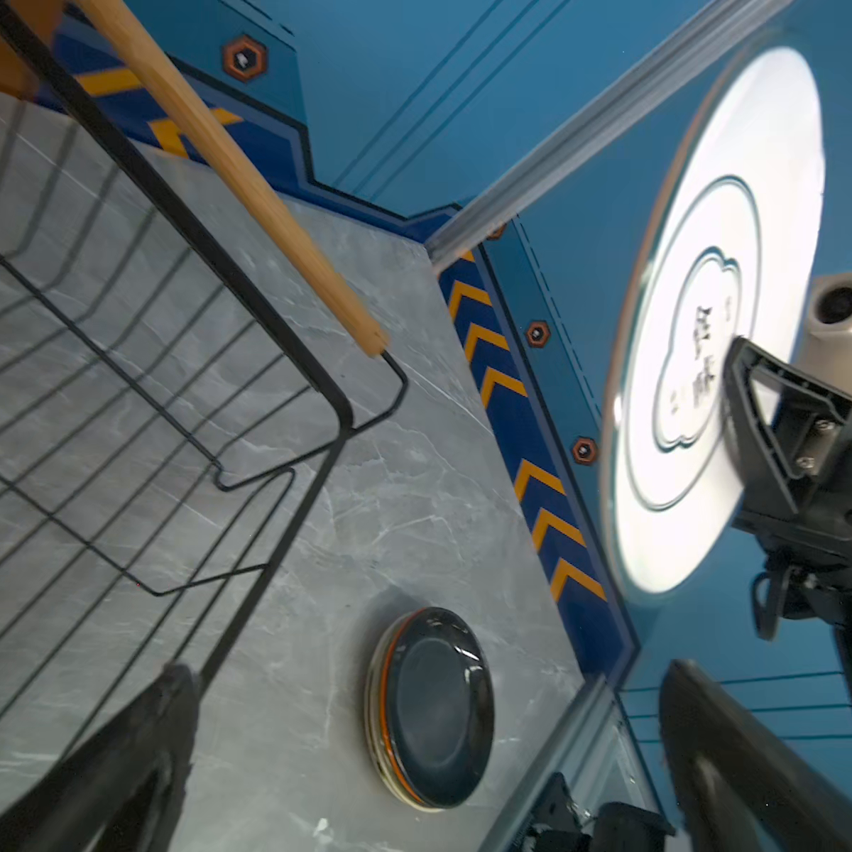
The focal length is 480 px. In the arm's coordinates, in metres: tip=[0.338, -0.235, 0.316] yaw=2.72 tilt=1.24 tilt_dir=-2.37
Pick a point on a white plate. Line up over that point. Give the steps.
White plate: pixel (725, 261)
Where the gripper would land: (18, 751)
Error right in the picture ≈ 0.078 m
Error up in the picture ≈ 0.131 m
Picture right, in the arm's axes = (cos(yaw), sin(yaw)) = (cos(2.72), sin(2.72)) = (-0.912, 0.409)
Picture up, in the arm's axes = (-sin(yaw), cos(yaw)) = (-0.409, -0.912)
Move = error right * picture right + error up * picture up = 0.078 * (-0.912, 0.409) + 0.131 * (-0.409, -0.912) = (-0.125, -0.088) m
Goal = tip + move = (0.338, -0.235) + (-0.125, -0.088) = (0.213, -0.323) m
Length of the move = sqrt((-0.125)^2 + (-0.088)^2) = 0.153 m
Lined up to begin with (within 0.02 m)? 0.153 >= 0.02, so no
